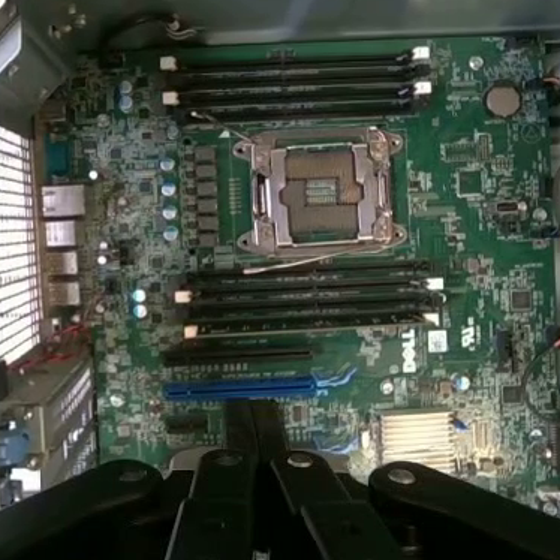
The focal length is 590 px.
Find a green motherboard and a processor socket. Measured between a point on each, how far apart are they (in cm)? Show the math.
Green motherboard: pixel (393, 333), depth ≈ 35.8 cm
Processor socket: pixel (319, 180), depth ≈ 35.2 cm
Difference across the image ≈ 10.3 cm
Depth difference = 35.8 - 35.2 = 0.6 cm
Total distance = √(difference across the image² + depth difference²) = √(10.3² + 0.6²) = 10.3 cm
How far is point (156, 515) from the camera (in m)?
0.103
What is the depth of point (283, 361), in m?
0.352
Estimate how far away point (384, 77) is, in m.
0.352
